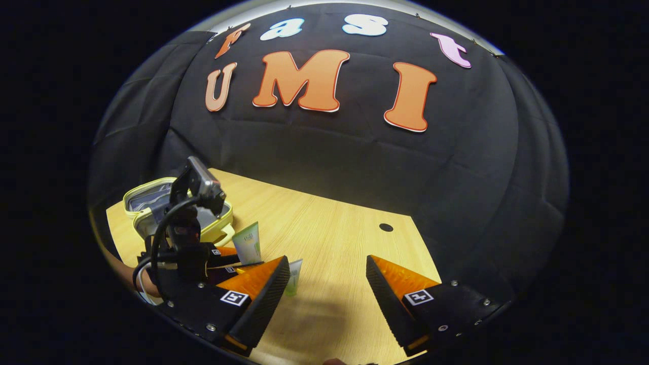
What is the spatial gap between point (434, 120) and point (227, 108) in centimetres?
86.7

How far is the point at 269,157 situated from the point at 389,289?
67.1 cm

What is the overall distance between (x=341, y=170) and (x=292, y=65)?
515mm

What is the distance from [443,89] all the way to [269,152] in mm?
748

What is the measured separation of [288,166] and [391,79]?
21.45 inches

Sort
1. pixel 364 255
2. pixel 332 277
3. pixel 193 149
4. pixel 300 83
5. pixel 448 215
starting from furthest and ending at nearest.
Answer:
pixel 193 149 > pixel 448 215 > pixel 300 83 > pixel 364 255 > pixel 332 277

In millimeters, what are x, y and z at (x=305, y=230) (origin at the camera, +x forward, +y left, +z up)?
(453, 57, -143)

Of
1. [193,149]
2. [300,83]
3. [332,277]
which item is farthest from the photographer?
[193,149]

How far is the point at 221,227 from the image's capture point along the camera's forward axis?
332mm

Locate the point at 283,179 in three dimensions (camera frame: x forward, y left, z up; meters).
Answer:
(0.685, 0.184, 0.035)

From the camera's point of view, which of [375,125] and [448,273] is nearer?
[375,125]

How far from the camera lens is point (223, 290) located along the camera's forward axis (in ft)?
0.212

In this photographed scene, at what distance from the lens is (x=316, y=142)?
1.884ft

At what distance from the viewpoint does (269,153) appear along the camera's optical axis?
0.643 metres

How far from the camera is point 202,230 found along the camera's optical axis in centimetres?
26.5

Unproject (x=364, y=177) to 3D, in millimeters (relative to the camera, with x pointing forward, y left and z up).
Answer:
(590, -143, 38)

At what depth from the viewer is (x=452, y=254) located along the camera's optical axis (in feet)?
1.986

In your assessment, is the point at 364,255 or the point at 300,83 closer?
the point at 364,255

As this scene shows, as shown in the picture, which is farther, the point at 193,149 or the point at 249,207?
the point at 193,149

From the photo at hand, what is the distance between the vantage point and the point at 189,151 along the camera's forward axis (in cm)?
76.5

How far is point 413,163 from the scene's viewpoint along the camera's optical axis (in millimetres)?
516

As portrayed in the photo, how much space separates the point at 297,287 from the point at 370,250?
228mm

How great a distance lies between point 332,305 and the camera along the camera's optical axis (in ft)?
0.752
